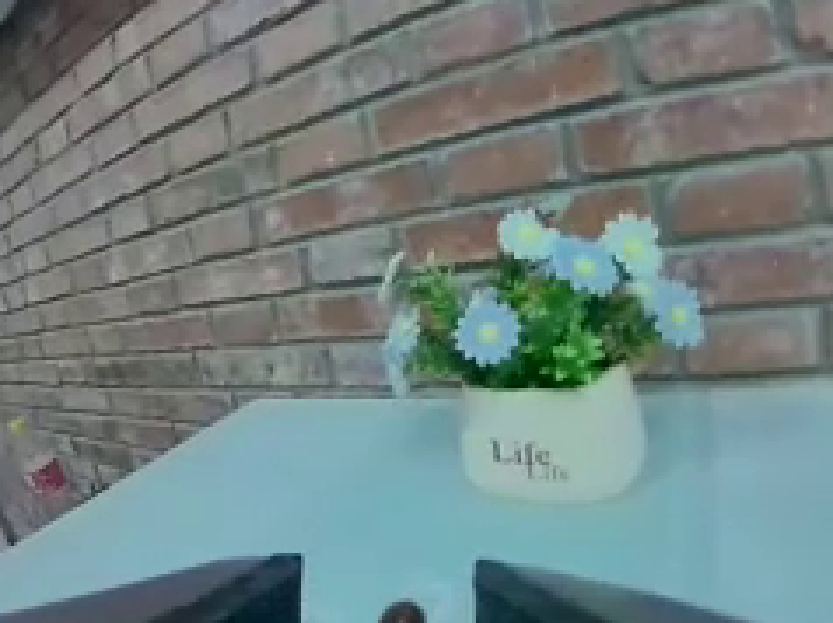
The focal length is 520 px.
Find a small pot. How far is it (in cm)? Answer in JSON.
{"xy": [554, 435], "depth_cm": 29.8}
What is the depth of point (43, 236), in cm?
87.6
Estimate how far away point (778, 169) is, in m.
0.326
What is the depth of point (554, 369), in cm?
28.4
